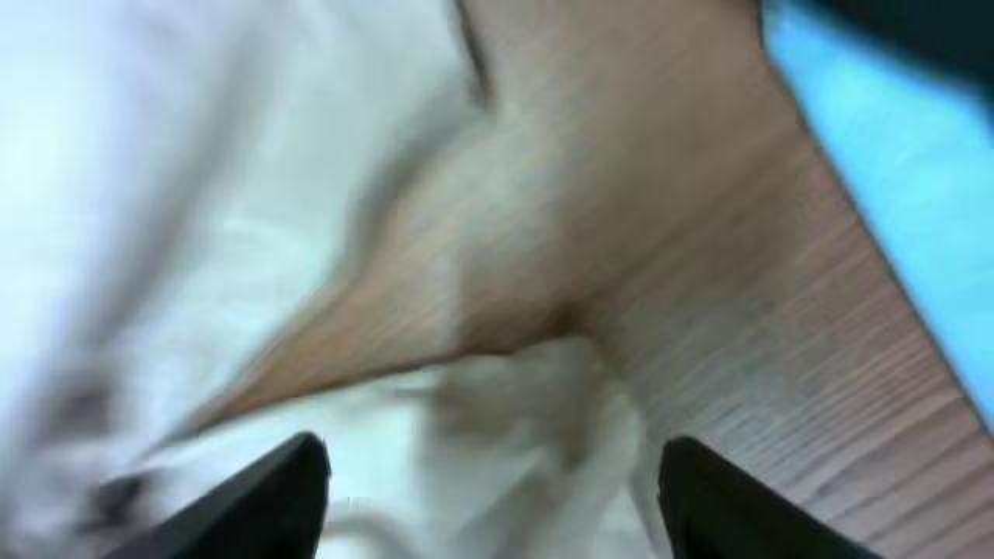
Prompt: Robot, is the cloth at pixel column 898, row 117 under 0.09 m from your finger tips? Answer yes or no.
Response: No.

